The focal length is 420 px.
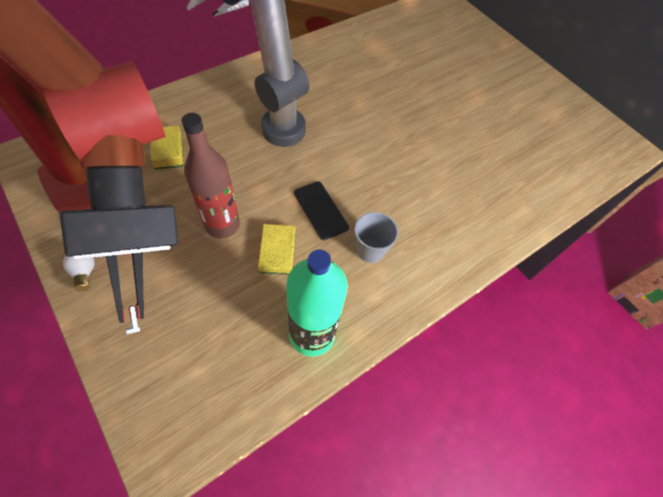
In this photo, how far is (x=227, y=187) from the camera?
774 millimetres

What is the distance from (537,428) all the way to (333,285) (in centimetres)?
131.9

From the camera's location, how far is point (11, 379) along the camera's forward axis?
1447mm

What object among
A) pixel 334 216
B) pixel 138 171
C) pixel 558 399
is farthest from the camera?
pixel 558 399

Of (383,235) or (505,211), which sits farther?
(505,211)

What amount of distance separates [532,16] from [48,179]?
131.5 centimetres

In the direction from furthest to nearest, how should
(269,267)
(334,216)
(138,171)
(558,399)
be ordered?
(558,399)
(334,216)
(269,267)
(138,171)

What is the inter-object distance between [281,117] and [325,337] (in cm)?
53.8

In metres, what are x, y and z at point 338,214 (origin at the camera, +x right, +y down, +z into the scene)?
(0.015, -0.075, 0.932)

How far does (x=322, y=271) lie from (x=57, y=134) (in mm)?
459

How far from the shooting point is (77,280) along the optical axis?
784 millimetres

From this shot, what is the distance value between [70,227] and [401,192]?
68.2cm

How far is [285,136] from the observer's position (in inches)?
39.29

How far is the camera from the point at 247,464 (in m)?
1.373

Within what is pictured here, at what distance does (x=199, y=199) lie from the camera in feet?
2.534

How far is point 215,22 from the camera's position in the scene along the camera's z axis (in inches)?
97.04

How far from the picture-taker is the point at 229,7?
96.7 cm

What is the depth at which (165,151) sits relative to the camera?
951mm

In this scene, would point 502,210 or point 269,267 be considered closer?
point 269,267

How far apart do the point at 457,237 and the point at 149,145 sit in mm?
751

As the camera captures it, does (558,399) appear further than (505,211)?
Yes

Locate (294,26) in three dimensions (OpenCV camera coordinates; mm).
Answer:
(-162, -977, 1843)

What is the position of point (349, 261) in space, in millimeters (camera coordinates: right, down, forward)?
(38, 27, 887)
